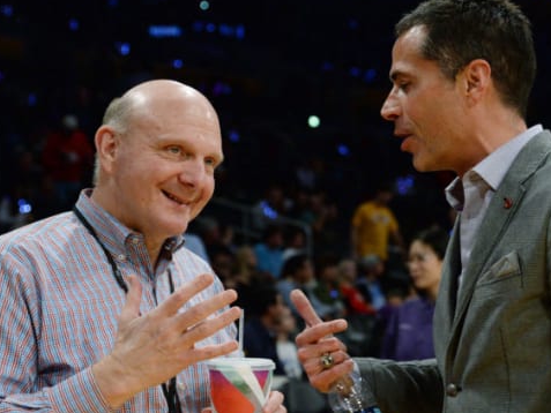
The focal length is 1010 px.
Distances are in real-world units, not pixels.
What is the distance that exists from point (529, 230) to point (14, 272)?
112 cm

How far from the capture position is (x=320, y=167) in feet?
48.5

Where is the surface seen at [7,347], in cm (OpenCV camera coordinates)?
(-56, 30, 214)

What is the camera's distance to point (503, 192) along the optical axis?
232 cm

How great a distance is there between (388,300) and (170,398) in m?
6.56

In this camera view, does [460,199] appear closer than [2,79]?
Yes

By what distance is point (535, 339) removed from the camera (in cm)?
216

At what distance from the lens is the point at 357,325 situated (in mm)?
8602

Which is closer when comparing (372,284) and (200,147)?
(200,147)

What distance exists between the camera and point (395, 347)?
5.85 metres

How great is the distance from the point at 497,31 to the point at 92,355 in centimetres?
120

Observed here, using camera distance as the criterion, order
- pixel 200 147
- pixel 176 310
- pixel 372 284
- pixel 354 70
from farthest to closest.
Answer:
pixel 354 70 > pixel 372 284 > pixel 200 147 > pixel 176 310

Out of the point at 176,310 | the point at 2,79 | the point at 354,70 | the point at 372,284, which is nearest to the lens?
the point at 176,310

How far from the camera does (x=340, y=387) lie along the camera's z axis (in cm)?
264

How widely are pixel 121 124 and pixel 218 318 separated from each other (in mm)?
627

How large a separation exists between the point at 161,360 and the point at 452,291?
2.69ft

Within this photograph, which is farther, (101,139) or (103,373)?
(101,139)

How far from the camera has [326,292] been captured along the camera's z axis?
944 cm

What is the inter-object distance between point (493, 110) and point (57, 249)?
3.56ft

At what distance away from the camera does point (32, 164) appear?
34.5 feet

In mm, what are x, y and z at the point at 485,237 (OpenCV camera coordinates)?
(480, 70, 2300)

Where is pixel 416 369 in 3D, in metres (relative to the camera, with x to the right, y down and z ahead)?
(0.38, 0.44, 2.69)

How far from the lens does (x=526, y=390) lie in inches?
85.0
